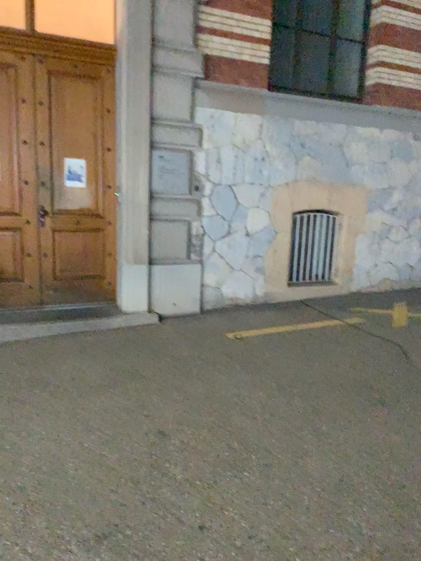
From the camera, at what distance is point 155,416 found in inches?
126

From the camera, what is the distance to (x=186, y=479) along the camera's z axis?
252cm

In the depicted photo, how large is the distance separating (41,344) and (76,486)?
2.34 metres

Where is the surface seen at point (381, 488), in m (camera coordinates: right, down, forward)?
(0.92, 1.15, 2.49)

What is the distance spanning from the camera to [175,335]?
481 cm

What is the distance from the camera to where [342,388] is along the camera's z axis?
3.68 m

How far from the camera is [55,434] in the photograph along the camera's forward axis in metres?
2.95

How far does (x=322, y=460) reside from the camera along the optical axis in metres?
2.72

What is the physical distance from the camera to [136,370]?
3941mm

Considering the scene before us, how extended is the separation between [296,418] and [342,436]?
1.09 feet

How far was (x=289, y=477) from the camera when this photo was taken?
8.39 feet

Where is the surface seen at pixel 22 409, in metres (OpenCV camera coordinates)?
(-1.31, 0.94, 3.24)

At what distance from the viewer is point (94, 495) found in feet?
7.81

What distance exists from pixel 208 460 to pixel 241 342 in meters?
2.04

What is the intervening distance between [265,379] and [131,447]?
1.38m

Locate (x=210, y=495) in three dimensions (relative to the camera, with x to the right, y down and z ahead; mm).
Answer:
(4, 1138, 2395)
